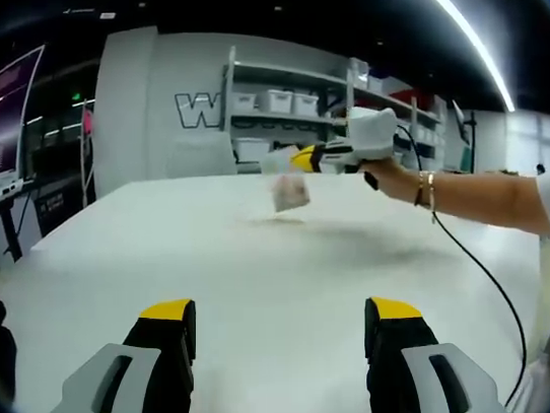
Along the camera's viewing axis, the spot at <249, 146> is 2.34 meters out.
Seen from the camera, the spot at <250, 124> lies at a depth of 2.66 meters.
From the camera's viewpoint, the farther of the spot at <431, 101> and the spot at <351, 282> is the spot at <431, 101>.
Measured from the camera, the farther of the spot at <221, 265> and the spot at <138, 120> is the spot at <138, 120>.
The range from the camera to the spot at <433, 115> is 3.33 meters.
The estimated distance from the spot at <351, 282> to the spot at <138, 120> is 3.11 meters.
